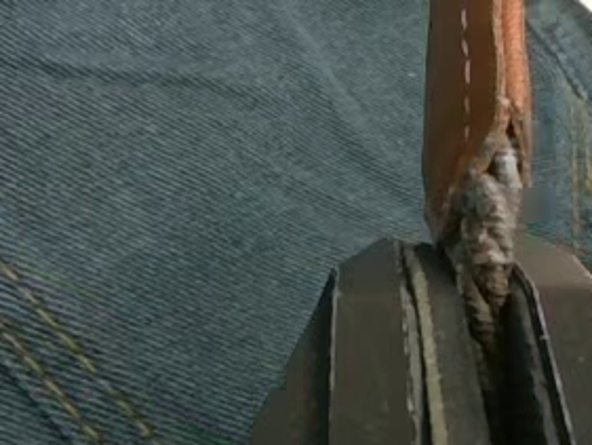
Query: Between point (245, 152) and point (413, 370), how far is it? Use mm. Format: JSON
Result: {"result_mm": 103}
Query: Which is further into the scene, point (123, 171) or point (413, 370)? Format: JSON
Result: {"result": "point (123, 171)"}
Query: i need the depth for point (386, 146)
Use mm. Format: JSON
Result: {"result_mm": 181}
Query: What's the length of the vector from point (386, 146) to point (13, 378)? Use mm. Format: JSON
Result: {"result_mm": 89}
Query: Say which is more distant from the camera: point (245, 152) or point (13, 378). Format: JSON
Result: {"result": "point (245, 152)"}
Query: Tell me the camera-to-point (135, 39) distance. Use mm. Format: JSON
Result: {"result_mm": 162}
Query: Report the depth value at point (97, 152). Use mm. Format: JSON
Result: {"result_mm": 150}
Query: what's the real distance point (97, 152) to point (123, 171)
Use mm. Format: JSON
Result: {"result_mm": 5}
